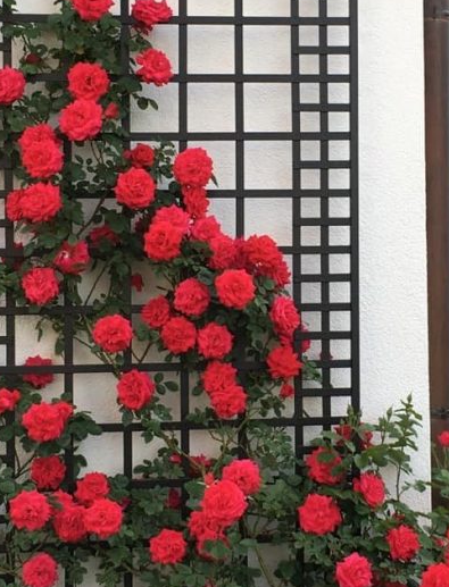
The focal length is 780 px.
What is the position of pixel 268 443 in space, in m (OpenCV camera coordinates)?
(0.12, 0.41, 2.14)

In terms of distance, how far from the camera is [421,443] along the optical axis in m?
2.40

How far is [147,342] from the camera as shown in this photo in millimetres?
2230

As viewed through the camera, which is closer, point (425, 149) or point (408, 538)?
point (408, 538)

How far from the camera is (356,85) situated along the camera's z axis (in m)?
2.23

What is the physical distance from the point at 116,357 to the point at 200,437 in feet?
1.17

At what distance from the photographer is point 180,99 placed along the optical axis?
2193 millimetres

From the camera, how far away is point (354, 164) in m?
2.24

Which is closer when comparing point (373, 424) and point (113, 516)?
point (113, 516)

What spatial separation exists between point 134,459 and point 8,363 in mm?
456

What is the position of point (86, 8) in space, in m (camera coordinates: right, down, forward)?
(-0.36, -0.75, 2.00)

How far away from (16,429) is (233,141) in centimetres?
102

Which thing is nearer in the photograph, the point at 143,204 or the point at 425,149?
the point at 143,204

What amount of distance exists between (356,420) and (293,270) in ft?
1.50

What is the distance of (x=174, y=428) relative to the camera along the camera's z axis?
2206 millimetres

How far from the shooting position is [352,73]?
2.23m

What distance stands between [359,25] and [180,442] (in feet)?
4.42

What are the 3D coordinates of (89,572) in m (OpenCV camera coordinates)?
(-0.39, 0.80, 2.23)

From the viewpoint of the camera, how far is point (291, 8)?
2221mm

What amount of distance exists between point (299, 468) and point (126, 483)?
1.64 feet

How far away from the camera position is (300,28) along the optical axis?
2275 mm
